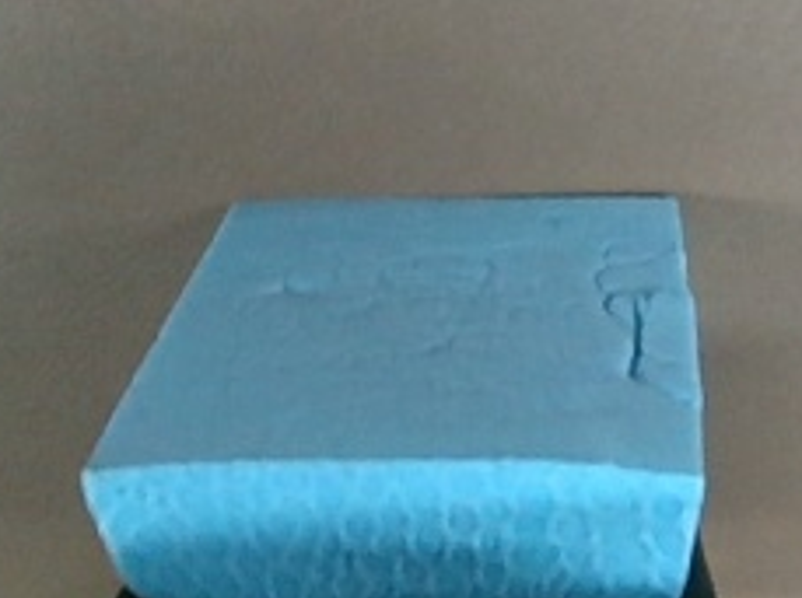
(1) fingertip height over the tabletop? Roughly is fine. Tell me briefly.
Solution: The fingertips are 3 centimetres off the tabletop.
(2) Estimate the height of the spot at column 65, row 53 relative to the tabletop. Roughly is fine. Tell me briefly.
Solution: The spot at column 65, row 53 is 0 centimetres above the tabletop.
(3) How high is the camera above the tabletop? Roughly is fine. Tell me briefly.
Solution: The camera is 16 centimetres above the tabletop.
